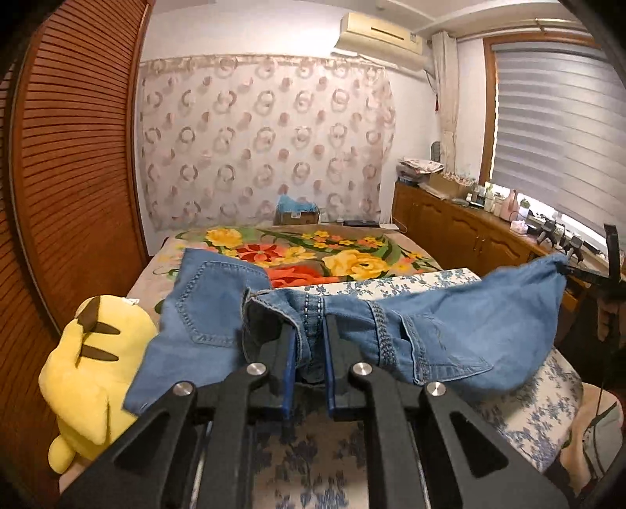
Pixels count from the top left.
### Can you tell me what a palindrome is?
A palindrome is a word or phrase that reads the same forwards and backwards.

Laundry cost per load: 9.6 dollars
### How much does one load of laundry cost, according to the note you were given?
9.6 dollars

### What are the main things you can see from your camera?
I can see jeans held in grippers, a bed, a yellow plush toy, a wooden cabinet, a window with a blind and an air conditioner.

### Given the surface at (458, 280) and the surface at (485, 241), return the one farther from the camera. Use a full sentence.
Between the surface at (458, 280) and the surface at (485, 241), the object deeper in the scene is the surface at (485, 241).

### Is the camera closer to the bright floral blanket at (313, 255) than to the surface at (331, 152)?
yes

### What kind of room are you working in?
A bedroom

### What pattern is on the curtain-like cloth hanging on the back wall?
Rows of rings

